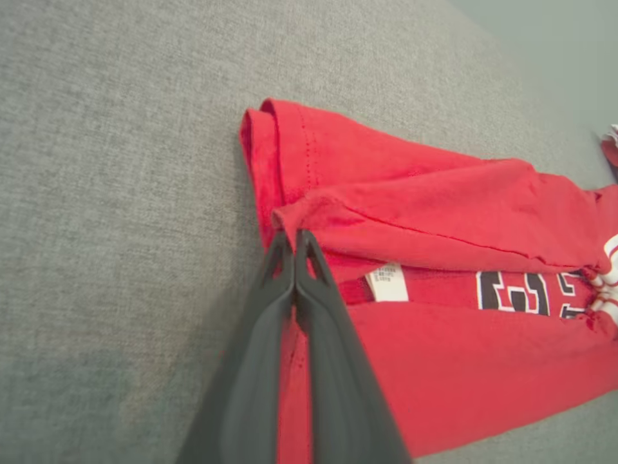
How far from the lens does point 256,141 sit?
130 mm

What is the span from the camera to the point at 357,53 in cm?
19.5

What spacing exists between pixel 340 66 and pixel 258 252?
0.412 feet

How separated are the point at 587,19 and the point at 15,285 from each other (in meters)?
0.943

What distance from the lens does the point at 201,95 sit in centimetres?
13.0

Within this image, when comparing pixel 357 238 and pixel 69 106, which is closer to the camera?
pixel 69 106

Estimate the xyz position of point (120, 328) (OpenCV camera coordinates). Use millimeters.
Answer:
(-61, 32, 98)

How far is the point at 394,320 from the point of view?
0.161 meters

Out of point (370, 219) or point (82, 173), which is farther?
point (370, 219)

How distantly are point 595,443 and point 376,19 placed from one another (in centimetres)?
35.5

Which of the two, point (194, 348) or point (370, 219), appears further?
point (370, 219)

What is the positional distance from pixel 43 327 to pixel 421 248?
15.9 centimetres

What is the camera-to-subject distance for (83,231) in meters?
0.097

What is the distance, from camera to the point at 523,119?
30.2 centimetres

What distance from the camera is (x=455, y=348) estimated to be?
177 millimetres

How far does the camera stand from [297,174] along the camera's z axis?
13.5 cm

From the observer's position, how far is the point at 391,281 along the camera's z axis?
16.4 centimetres

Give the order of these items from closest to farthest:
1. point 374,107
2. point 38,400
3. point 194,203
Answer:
1. point 38,400
2. point 194,203
3. point 374,107

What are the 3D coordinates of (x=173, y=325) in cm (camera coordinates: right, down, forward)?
(-4.7, 3.3, 10.6)

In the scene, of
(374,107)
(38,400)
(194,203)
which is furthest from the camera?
(374,107)

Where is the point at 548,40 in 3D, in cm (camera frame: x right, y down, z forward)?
(48.7, -38.9, 63.9)

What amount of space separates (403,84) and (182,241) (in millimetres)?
177

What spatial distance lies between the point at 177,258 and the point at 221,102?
0.071 m
